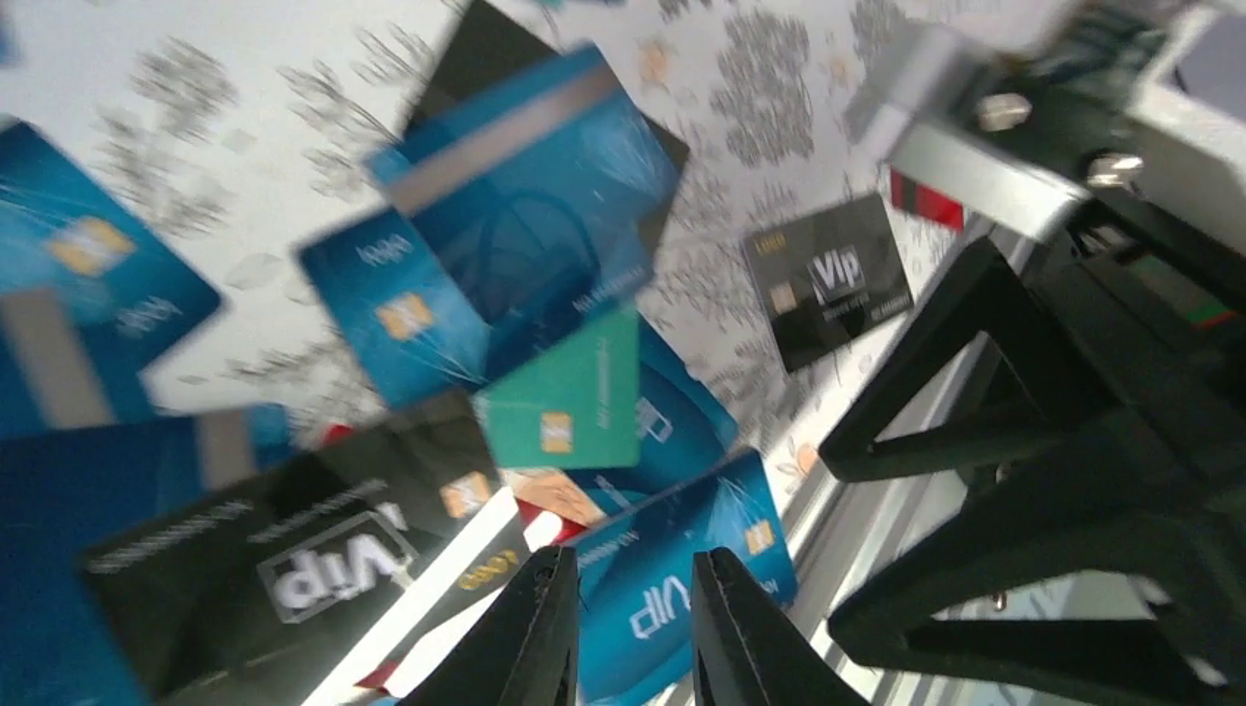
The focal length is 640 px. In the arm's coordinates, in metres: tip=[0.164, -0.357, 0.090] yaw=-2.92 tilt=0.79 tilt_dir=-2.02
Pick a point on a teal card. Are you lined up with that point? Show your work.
Teal card: at (556, 412)
Going straight down, the gripper lands at: (468, 527)
Gap right in the picture ~ 0.024 m
Gap up in the picture ~ 0.030 m
Picture right, in the arm's axes = (cos(yaw), sin(yaw)) = (cos(-2.92), sin(-2.92)) = (-0.976, -0.220)
Picture up, in the arm's axes = (-sin(yaw), cos(yaw)) = (0.220, -0.976)
Move = gap right * picture right + gap up * picture up = 0.024 * (-0.976, -0.220) + 0.030 * (0.220, -0.976) = (-0.017, -0.035) m
Target = tip + move = (0.164, -0.357) + (-0.017, -0.035) = (0.147, -0.392) m
Distance to move = sqrt((-0.017)**2 + (-0.035)**2) = 0.039 m
Lined up (within 0.02 m)? 0.039 >= 0.02, so no
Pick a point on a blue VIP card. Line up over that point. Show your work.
Blue VIP card: at (716, 514)
Going straight down, the gripper lands at: (468, 527)
Gap right in the picture ~ 0.082 m
Gap up in the picture ~ -0.002 m
Picture right, in the arm's axes = (cos(yaw), sin(yaw)) = (cos(-2.92), sin(-2.92)) = (-0.976, -0.220)
Picture up, in the arm's axes = (-sin(yaw), cos(yaw)) = (0.220, -0.976)
Move = gap right * picture right + gap up * picture up = 0.082 * (-0.976, -0.220) + (-0.002) * (0.220, -0.976) = (-0.080, -0.016) m
Target = tip + move = (0.164, -0.357) + (-0.080, -0.016) = (0.084, -0.373) m
Distance to move = sqrt((-0.080)**2 + (-0.016)**2) = 0.082 m
Lined up before the move (within 0.02 m)? 0.082 >= 0.02, so no
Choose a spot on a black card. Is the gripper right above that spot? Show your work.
Black card: at (823, 261)
Going straight down, the gripper lands at: (468, 527)
Gap right in the picture ~ 0.137 m
Gap up in the picture ~ 0.091 m
Picture right, in the arm's axes = (cos(yaw), sin(yaw)) = (cos(-2.92), sin(-2.92)) = (-0.976, -0.220)
Picture up, in the arm's axes = (-sin(yaw), cos(yaw)) = (0.220, -0.976)
Move = gap right * picture right + gap up * picture up = 0.137 * (-0.976, -0.220) + 0.091 * (0.220, -0.976) = (-0.114, -0.119) m
Target = tip + move = (0.164, -0.357) + (-0.114, -0.119) = (0.050, -0.476) m
Distance to move = sqrt((-0.114)**2 + (-0.119)**2) = 0.165 m
Lined up (within 0.02 m)? 0.165 >= 0.02, so no
